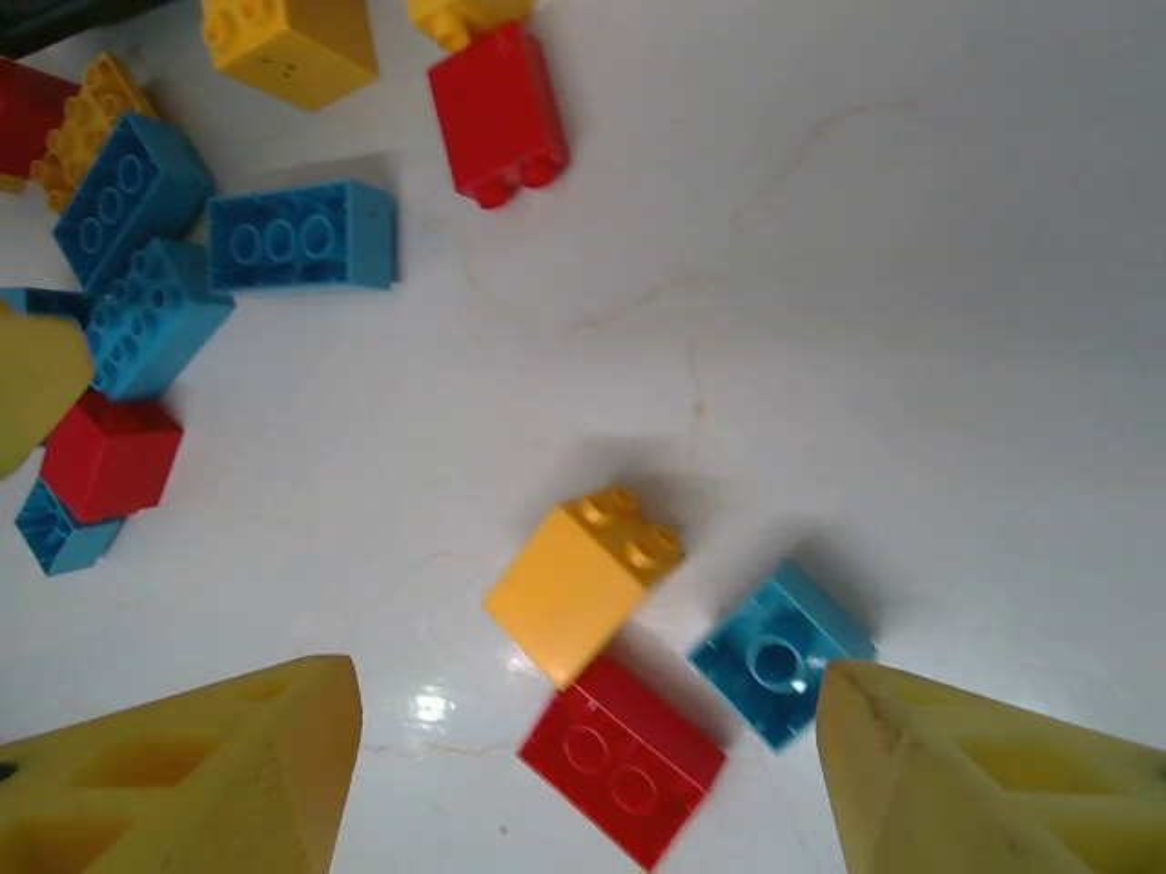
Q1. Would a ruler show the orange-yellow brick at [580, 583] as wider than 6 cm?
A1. No.

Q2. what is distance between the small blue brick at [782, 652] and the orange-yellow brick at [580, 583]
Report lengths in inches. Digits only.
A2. 2.0

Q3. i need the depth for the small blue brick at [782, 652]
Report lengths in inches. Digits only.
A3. 6.8

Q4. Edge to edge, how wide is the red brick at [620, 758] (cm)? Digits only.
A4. 4.6

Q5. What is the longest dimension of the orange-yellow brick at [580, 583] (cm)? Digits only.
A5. 5.0

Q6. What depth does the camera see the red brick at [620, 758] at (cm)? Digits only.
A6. 19.0

